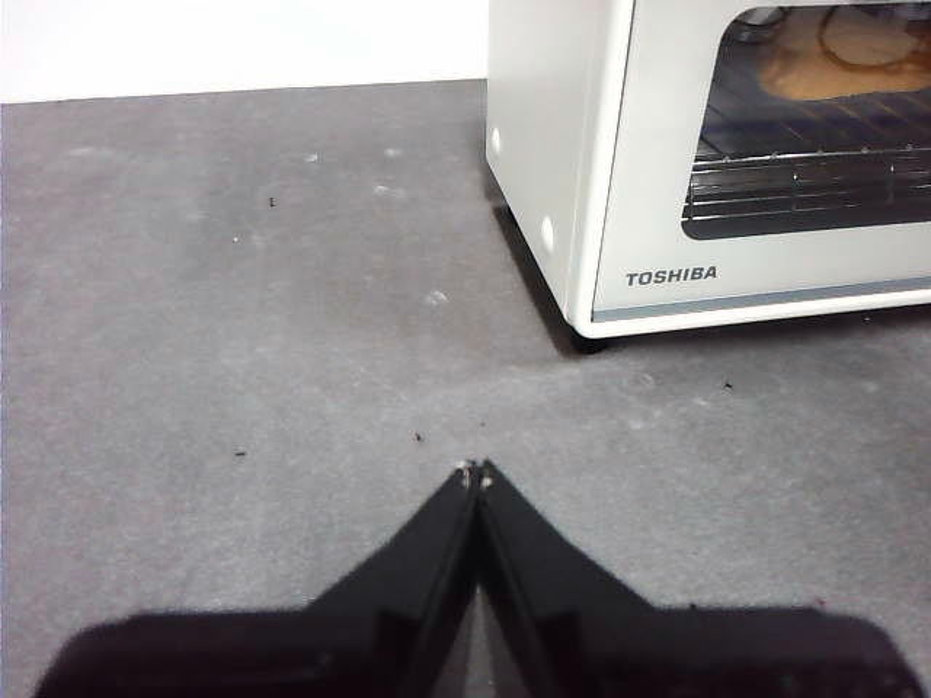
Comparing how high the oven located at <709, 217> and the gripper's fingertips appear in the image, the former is higher.
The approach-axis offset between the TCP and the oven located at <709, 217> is 17.1 cm.
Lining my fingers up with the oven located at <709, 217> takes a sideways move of 9.5 cm right.
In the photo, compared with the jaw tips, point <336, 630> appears lower.
